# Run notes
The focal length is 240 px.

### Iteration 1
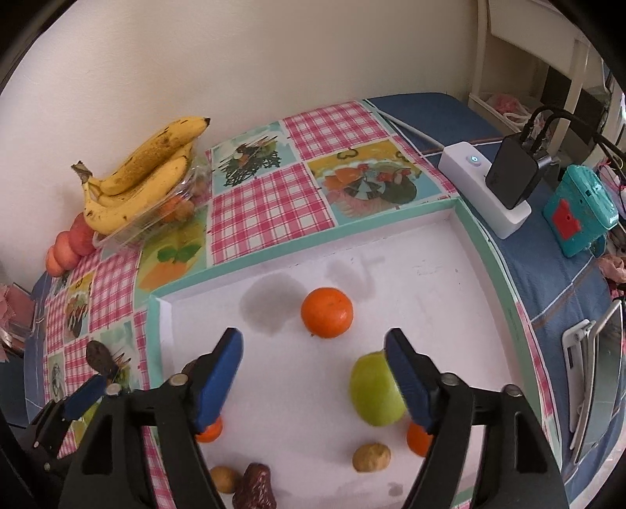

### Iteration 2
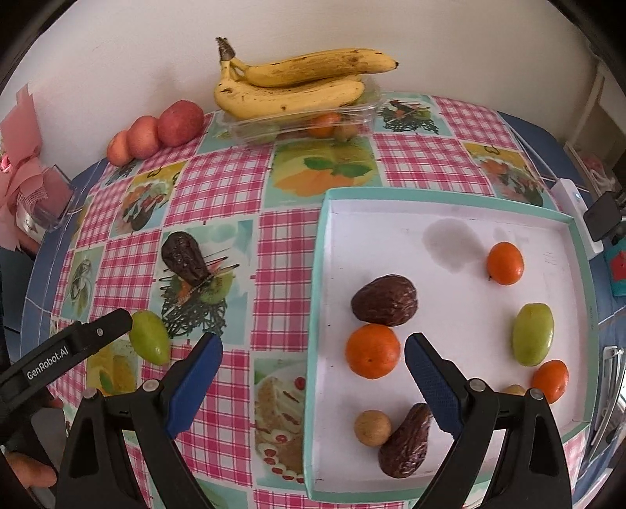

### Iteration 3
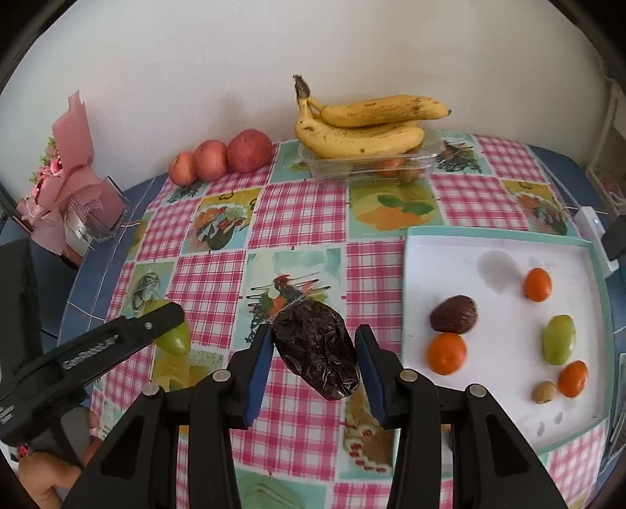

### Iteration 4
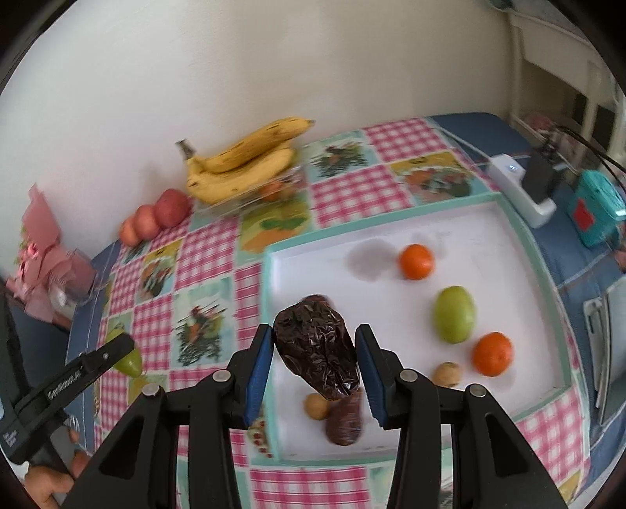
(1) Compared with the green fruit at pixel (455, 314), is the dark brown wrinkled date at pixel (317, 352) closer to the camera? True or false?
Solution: True.
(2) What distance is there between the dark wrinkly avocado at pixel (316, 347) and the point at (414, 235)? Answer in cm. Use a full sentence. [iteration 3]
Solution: The point at (414, 235) lies at a distance from the dark wrinkly avocado at pixel (316, 347) of about 16.8 cm.
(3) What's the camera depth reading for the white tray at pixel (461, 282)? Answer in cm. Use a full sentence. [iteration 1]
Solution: The distance between the lens and the white tray at pixel (461, 282) is 16.9 cm.
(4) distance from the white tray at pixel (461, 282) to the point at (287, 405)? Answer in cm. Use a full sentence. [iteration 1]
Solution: The segment joining the white tray at pixel (461, 282) and the point at (287, 405) has a length of 16.7 cm.
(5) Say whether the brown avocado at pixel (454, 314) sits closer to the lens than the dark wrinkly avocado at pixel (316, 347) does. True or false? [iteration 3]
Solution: False.
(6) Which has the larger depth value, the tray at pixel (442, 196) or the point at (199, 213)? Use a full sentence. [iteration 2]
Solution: Of the two, the tray at pixel (442, 196) and the point at (199, 213), the farther is the point at (199, 213).
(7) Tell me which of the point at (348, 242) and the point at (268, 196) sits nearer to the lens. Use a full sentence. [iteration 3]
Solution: Depth-wise, of the point at (348, 242) and the point at (268, 196), the nearer is the point at (348, 242).
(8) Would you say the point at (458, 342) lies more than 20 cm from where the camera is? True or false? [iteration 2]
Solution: False.
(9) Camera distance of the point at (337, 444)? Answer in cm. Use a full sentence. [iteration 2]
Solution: From the lens, the point at (337, 444) is about 13.8 cm away.
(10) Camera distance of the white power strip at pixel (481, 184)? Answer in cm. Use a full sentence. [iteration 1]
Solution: The camera depth at the white power strip at pixel (481, 184) is 18.2 cm.
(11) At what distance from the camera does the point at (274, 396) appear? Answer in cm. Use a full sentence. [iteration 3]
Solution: Seen from the camera, the point at (274, 396) lies at a depth of 20.4 cm.
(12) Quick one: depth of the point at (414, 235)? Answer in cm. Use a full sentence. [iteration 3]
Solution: The camera depth at the point at (414, 235) is 22.2 cm.
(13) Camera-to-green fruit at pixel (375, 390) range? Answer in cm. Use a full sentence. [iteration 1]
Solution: From the look of it, the green fruit at pixel (375, 390) is 12.1 cm from the camera.
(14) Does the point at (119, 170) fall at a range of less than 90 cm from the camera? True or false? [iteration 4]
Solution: True.
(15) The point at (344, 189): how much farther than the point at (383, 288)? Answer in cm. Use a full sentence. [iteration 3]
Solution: The point at (344, 189) is more remote from the camera than the point at (383, 288) by 7.6 cm.
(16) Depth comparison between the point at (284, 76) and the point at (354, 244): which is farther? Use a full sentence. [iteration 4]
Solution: For the point at (284, 76) versus the point at (354, 244), the deeper object is the point at (284, 76).
